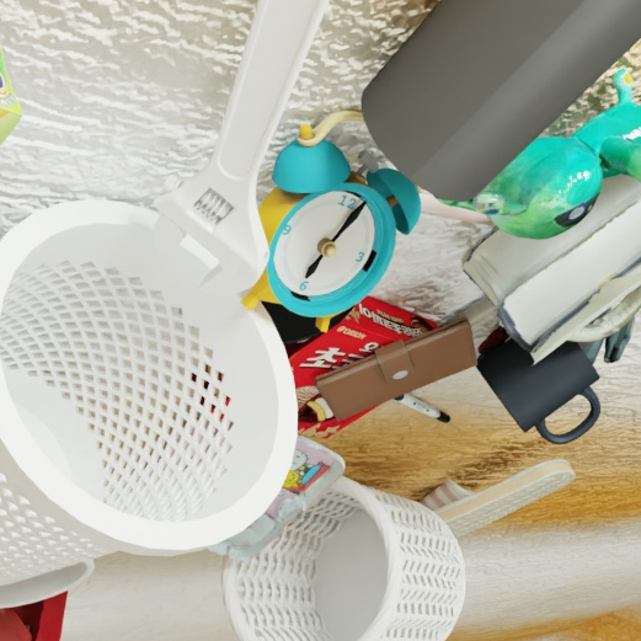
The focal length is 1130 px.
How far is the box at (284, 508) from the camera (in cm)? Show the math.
Edge pixels: (323, 445), (230, 559)
Real size ≈ 12.7 cm
Size in pixels = √((323 − 230)² + (559 − 445)²) = 147 px
Distance from the camera = focal length × real size / size in pixels = 1130 × 12.7 / 147 = 97.6 cm
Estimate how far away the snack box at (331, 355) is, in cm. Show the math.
Edge pixels: (276, 323), (437, 324)
Real size ≈ 12.3 cm
Size in pixels = √((437 − 276)² + (324 − 323)²) = 161 px
Distance from the camera = focal length × real size / size in pixels = 1130 × 12.3 / 161 = 86.3 cm
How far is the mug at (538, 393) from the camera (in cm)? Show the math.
Edge pixels: (481, 375), (598, 375)
Real size ≈ 9.8 cm
Size in pixels = 598 − 481 = 117 px
Distance from the camera = focal length × real size / size in pixels = 1130 × 9.8 / 117 = 94.6 cm
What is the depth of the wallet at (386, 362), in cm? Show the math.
Edge pixels: (315, 402), (473, 334)
Real size ≈ 13.0 cm
Size in pixels = √((473 − 315)² + (402 − 334)²) = 172 px
Distance from the camera = focal length × real size / size in pixels = 1130 × 13.0 / 172 = 85.4 cm
